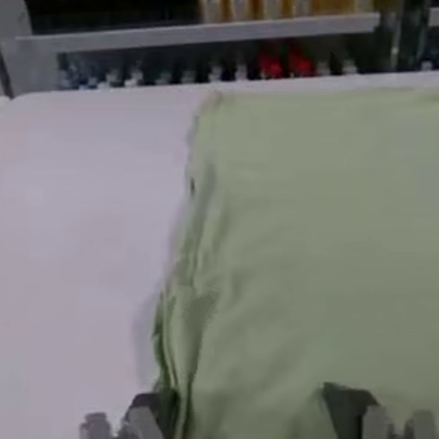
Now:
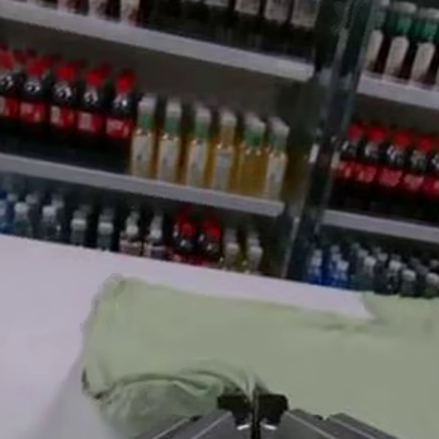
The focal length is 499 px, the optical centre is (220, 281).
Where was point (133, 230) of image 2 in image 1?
[217, 81]
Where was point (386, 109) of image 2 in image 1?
out of view
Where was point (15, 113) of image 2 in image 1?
out of view
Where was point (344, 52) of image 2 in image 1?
out of view
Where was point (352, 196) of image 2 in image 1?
out of view
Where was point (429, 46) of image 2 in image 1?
out of view
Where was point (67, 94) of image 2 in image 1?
out of view
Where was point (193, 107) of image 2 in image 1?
out of view
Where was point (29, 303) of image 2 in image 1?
[129, 141]
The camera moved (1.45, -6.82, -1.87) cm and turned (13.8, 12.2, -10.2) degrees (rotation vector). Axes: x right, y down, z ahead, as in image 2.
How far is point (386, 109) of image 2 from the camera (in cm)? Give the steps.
Same point in image 1: out of view, so can't triangulate
Depth ≈ 157.3 cm
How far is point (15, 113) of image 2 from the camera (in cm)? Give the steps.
Same point in image 1: out of view, so can't triangulate
Depth ≈ 123.1 cm
